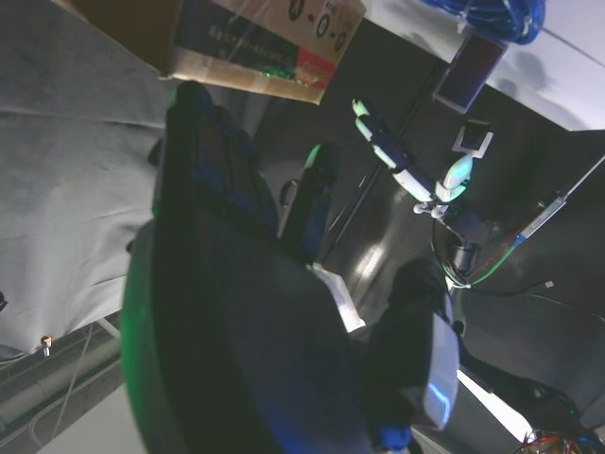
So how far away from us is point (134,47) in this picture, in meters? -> It's 0.177m away.
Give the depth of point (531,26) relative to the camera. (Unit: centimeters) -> Maybe 12.4cm.
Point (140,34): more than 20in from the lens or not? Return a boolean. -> false
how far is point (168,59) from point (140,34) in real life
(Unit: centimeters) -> About 2.3cm apart.
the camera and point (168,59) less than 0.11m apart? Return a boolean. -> false
